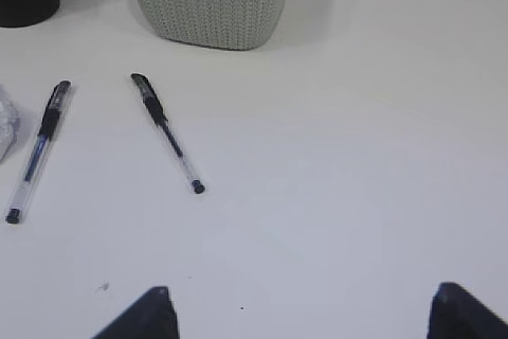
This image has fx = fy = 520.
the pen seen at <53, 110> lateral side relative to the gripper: Left
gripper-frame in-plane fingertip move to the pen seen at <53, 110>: 8.1 in left / 1.9 in down
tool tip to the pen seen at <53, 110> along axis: 13.4 in
